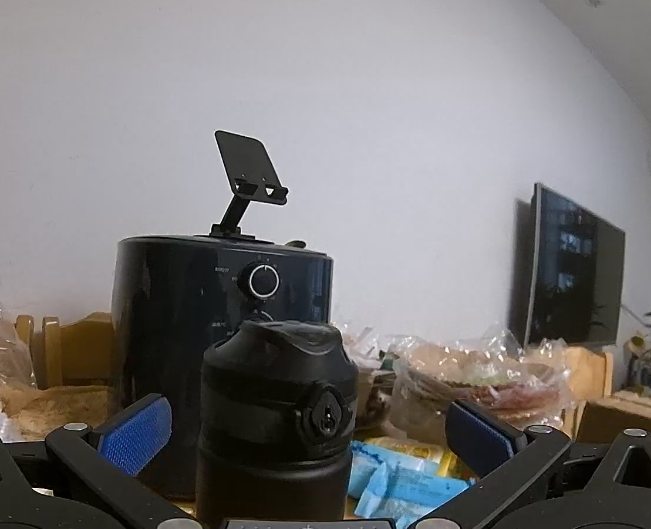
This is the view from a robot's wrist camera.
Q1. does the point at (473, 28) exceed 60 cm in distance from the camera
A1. Yes

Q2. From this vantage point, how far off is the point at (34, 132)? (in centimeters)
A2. 66.1 cm

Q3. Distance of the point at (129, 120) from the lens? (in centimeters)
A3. 76.1 cm

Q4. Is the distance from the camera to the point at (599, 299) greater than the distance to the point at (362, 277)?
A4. Yes

